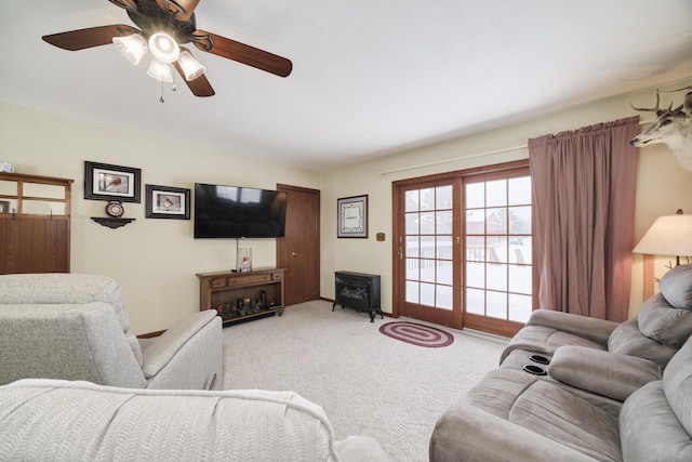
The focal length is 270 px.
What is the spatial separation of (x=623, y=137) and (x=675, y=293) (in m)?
1.43

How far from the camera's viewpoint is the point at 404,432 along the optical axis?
1.65 meters

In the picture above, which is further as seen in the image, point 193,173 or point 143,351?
point 193,173

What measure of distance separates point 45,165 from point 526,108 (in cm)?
470

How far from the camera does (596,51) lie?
1.75 meters

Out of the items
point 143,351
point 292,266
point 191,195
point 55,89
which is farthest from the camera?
point 292,266

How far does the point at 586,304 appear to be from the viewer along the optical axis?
235 centimetres

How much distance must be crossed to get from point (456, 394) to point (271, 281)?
2727 millimetres

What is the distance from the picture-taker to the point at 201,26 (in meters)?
1.57

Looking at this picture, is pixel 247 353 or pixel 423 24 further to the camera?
pixel 247 353

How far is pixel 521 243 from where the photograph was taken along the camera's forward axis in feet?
9.59

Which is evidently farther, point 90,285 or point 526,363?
point 526,363

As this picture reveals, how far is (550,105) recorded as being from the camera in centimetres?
246

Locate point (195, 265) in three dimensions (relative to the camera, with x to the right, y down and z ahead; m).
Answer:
(-2.00, 0.46, 3.53)

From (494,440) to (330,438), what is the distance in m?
0.72

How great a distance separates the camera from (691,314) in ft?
4.36

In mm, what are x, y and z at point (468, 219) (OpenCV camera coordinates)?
(1525, -148, 3297)

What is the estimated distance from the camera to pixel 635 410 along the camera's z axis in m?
0.97

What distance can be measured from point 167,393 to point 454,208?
3.41 meters

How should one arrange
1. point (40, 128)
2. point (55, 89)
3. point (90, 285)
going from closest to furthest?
1. point (90, 285)
2. point (55, 89)
3. point (40, 128)

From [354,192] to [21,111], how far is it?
3784 mm

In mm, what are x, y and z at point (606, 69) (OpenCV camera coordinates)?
(1900, -1177, 1938)

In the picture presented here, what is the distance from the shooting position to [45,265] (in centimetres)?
248
